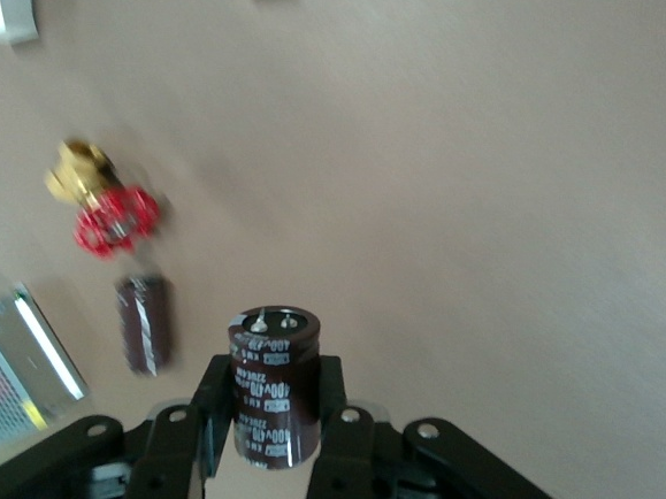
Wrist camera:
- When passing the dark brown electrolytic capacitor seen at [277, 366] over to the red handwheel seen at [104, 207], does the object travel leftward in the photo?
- yes
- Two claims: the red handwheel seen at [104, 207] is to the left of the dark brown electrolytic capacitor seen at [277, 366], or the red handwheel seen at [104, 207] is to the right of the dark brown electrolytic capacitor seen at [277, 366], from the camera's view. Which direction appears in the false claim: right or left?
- right
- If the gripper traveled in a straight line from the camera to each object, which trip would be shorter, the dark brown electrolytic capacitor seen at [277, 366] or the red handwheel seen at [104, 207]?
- the dark brown electrolytic capacitor
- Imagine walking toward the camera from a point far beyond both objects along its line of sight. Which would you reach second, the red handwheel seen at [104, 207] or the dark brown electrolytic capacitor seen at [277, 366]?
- the dark brown electrolytic capacitor
